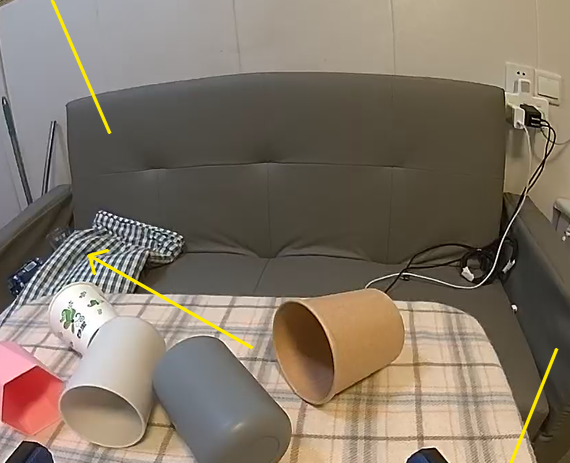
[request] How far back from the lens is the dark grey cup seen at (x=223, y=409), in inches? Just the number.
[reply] 10
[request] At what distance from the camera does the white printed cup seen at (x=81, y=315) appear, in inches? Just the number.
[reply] 14
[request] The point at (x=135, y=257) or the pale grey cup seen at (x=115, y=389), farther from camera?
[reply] point at (x=135, y=257)
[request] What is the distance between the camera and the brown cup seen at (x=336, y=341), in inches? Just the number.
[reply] 12
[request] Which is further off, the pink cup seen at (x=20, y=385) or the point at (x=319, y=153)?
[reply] point at (x=319, y=153)
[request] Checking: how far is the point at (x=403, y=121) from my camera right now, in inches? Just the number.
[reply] 37
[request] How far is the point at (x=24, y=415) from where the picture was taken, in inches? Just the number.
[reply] 12
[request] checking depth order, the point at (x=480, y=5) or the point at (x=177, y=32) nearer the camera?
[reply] point at (x=480, y=5)
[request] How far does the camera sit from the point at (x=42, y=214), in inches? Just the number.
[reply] 41
